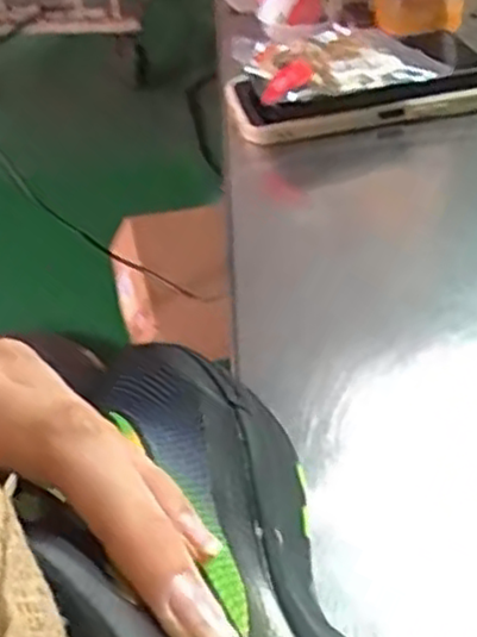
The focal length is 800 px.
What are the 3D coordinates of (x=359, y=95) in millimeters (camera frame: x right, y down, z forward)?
(75, -134, 492)

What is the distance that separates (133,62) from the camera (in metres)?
2.021

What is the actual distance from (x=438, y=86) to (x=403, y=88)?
0.026 metres

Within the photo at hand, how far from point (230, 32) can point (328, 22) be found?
10.2 centimetres

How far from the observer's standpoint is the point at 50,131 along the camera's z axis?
212.6cm

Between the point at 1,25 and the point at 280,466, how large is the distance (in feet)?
6.440

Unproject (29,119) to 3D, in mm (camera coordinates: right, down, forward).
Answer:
(-539, -511, 2134)

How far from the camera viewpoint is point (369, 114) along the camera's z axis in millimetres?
500

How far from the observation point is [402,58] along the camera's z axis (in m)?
0.501

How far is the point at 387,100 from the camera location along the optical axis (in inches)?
19.58

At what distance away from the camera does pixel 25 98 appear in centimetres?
212.4

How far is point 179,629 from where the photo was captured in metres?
0.145

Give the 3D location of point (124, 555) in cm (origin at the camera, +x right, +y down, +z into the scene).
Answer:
(-2.1, 4.5, 15.2)

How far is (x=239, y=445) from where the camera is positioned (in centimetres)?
26.2

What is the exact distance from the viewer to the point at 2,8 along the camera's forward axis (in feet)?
6.521
